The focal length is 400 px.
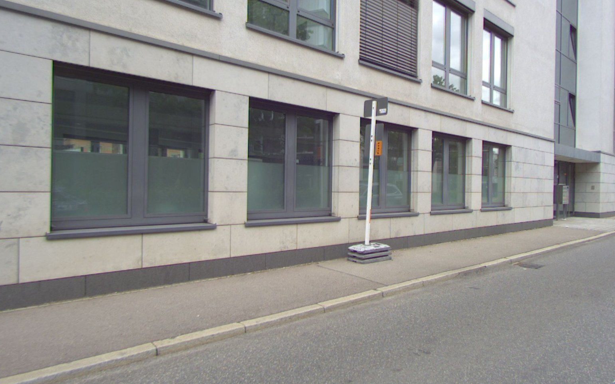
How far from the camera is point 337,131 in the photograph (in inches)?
311

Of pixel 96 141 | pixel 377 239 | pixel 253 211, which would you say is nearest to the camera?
pixel 96 141

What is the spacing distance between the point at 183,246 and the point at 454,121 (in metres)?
7.93

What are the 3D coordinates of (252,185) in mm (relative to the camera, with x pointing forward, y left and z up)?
(6950, 971, 107)

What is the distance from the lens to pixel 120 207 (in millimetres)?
5385

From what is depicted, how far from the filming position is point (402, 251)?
28.5 ft

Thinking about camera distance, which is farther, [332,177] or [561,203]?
[561,203]

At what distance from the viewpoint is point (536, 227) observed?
14098 mm

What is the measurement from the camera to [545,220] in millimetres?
15129

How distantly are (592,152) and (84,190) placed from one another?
21.3 metres

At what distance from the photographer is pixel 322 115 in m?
7.75

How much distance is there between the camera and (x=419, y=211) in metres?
9.51

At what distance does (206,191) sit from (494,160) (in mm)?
9958

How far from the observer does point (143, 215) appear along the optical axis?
5552mm

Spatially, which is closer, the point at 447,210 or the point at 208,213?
the point at 208,213

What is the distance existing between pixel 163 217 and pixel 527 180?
12.6m

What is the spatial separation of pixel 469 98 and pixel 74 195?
9.96 m

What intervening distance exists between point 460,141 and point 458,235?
2704 mm

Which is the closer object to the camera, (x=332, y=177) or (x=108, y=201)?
(x=108, y=201)

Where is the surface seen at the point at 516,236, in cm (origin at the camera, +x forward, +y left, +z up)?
(1161, -609, -124)

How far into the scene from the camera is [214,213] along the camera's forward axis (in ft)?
19.9

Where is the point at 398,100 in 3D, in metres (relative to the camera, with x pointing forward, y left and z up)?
(8.94, -2.05, 2.00)

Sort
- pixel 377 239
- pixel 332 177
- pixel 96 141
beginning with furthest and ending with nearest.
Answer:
pixel 377 239 → pixel 332 177 → pixel 96 141
